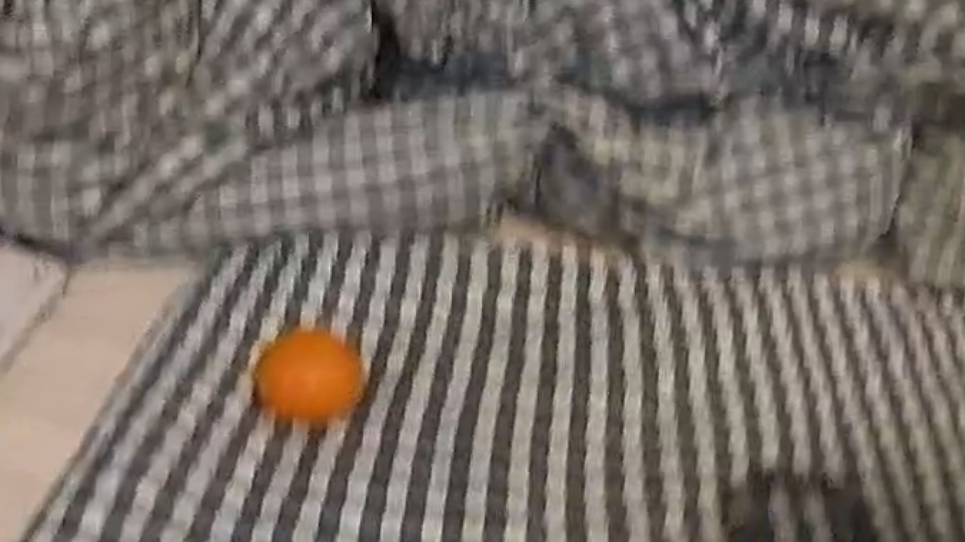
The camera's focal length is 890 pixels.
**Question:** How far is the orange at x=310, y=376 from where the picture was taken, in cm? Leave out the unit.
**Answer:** 43.8

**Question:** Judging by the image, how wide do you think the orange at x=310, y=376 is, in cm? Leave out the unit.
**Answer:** 5.9

